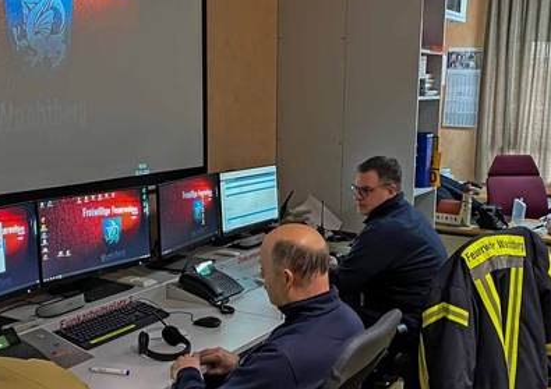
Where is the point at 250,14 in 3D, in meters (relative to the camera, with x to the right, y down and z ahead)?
(-0.14, -1.05, 4.13)

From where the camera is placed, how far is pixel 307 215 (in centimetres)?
430

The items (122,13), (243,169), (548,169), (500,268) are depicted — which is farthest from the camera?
(548,169)

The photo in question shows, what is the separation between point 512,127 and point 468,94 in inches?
19.4

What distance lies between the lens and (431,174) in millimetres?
4290

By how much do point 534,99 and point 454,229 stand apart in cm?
197

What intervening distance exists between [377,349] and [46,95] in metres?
1.75

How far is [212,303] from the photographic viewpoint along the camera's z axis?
2.82 meters

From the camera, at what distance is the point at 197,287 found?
287 centimetres

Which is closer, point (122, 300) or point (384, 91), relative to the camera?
point (122, 300)

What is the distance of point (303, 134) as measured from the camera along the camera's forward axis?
4.43 m

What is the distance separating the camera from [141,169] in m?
3.39

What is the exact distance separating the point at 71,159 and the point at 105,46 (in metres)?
0.52

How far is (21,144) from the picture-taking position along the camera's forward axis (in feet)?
9.20

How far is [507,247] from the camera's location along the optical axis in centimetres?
263

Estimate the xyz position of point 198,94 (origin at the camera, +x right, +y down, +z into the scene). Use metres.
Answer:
(-0.40, -0.53, 3.72)

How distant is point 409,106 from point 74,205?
2.14 m

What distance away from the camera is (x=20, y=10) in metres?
2.71

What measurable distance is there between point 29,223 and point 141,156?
938 millimetres

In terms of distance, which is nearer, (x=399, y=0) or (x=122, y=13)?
(x=122, y=13)

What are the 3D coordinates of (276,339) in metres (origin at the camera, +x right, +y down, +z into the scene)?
(0.00, 0.40, 1.91)

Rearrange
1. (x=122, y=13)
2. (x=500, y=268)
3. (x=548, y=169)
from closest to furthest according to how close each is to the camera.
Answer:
(x=500, y=268), (x=122, y=13), (x=548, y=169)

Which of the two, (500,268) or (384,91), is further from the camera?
(384,91)
